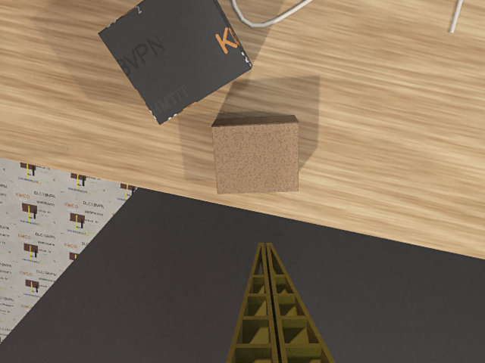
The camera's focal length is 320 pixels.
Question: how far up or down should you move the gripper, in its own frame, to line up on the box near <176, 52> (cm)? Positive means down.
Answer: -9.0

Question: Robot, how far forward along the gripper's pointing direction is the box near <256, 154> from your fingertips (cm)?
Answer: 11.5

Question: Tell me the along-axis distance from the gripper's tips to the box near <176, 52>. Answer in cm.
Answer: 8.2

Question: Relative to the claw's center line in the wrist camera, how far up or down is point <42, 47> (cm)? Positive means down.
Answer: -9.3

